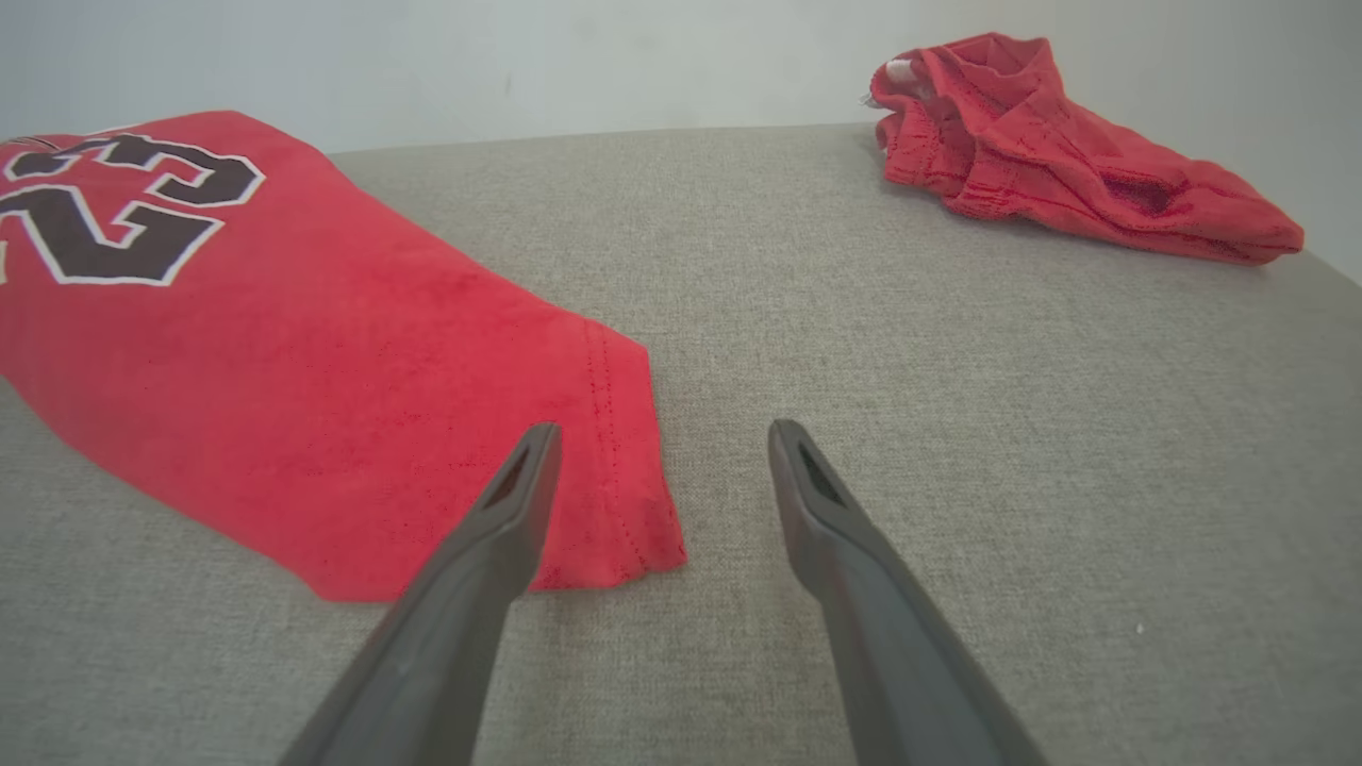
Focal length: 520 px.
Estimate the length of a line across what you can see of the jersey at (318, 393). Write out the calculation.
Physical size ≈ 12.2 cm
Edges: (233, 539), (417, 226)
Size in the image = √((417 − 233)² + (539 − 226)²) = 363 px
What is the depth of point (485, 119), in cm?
49.7
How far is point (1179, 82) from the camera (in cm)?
46.7
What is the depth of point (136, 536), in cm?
14.3
